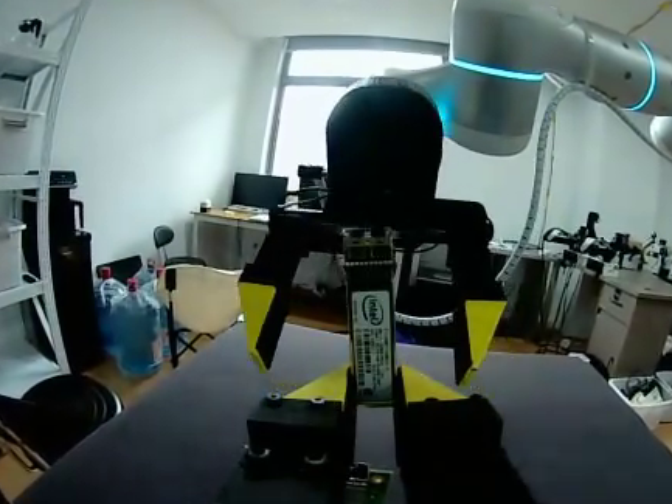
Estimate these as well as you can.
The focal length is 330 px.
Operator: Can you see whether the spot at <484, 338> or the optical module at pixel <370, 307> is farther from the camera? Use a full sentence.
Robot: When the spot at <484, 338> and the optical module at pixel <370, 307> are compared by camera distance, the farther is the spot at <484, 338>.
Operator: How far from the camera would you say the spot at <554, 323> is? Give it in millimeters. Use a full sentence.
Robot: In this image, the depth of the spot at <554, 323> is roughly 2079 mm.
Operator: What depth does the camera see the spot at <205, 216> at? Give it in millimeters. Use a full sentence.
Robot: In this image, the depth of the spot at <205, 216> is roughly 2552 mm.
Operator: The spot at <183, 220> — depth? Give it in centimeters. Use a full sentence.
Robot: The spot at <183, 220> lies at roughly 258.8 cm from the camera.
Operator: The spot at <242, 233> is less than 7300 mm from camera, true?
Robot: yes
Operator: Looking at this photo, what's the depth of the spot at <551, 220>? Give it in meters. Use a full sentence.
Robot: The spot at <551, 220> has a depth from the camera of 2.493 m.
